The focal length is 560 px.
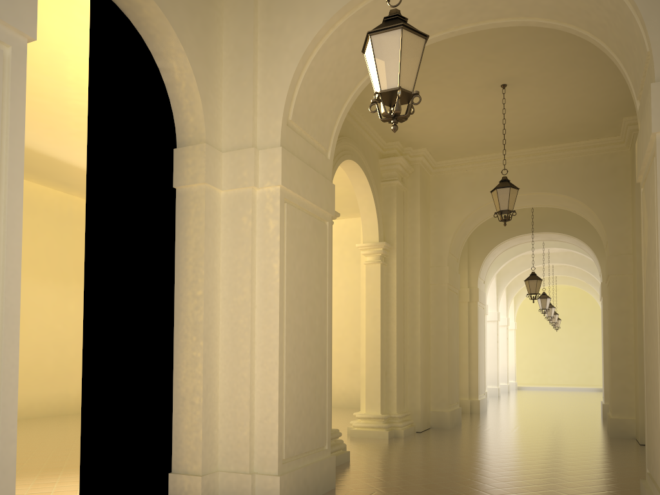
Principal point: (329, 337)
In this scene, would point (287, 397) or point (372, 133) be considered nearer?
point (287, 397)

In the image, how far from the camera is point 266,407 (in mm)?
6165

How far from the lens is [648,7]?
15.8 ft

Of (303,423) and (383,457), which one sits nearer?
(303,423)

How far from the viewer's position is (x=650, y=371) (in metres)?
5.41

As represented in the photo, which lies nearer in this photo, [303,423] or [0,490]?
[0,490]

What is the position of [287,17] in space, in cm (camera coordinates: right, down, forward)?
(-47, -354, 625)

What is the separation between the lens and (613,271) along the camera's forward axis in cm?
1244

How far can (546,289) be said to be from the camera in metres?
38.0

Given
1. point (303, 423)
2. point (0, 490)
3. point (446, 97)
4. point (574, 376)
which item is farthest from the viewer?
point (574, 376)

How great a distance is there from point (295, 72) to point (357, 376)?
46.5ft

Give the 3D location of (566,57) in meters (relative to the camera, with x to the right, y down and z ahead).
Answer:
(3.85, -4.55, 9.18)

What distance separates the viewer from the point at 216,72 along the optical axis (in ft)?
20.8

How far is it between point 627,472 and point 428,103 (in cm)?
739

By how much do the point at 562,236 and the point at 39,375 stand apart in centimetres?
1618

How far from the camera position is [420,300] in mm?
13240

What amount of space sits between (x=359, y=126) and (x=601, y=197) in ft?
18.7

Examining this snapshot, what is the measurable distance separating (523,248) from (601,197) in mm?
10087

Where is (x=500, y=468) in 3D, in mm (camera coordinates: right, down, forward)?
(2642, 2025, 8747)

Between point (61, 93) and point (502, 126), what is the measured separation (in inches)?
346

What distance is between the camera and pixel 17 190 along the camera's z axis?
3.30 m

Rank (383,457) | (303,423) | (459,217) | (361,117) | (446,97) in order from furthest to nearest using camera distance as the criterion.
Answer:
(459,217) → (361,117) → (446,97) → (383,457) → (303,423)

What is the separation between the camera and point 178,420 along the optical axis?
6142 millimetres
